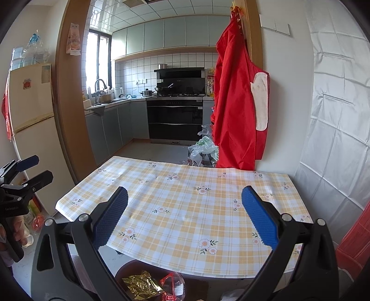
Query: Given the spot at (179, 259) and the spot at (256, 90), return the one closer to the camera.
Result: the spot at (179, 259)
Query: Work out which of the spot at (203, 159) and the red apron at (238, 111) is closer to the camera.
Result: the red apron at (238, 111)
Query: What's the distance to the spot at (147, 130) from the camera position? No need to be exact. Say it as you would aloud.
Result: ninety-two inches
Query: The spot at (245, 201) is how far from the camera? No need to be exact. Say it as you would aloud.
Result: four inches
